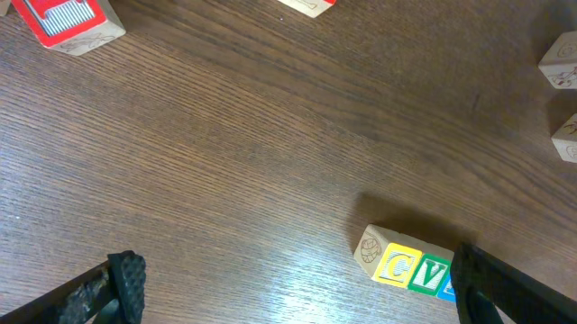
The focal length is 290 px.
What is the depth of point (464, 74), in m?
0.21
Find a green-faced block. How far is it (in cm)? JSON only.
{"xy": [431, 273], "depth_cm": 21.0}
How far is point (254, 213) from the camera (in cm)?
20.0
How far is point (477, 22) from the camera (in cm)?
20.6
